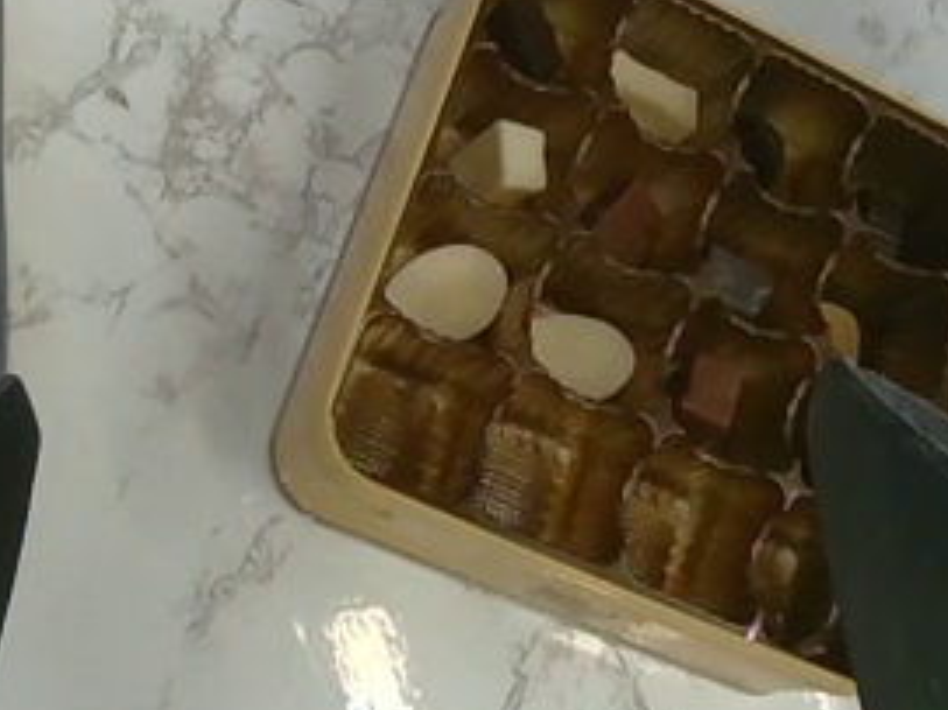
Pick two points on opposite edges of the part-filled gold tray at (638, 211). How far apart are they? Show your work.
Actual size ≈ 18.5 cm
Edges: (543, 606), (767, 37)
Size in pixels = √((767 - 543)² + (606 - 37)²) = 612 px
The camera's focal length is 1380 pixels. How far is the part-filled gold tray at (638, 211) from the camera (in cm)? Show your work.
Depth = focal length × actual size / size in pixels = 1380 × 18.5 / 612 = 41.7 cm
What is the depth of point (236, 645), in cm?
36.9
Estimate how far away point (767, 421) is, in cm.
39.2
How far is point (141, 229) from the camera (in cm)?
39.5
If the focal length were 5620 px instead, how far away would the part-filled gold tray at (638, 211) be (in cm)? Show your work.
Depth = focal length × actual size / size in pixels = 5620 × 18.5 / 612 = 169.9 cm
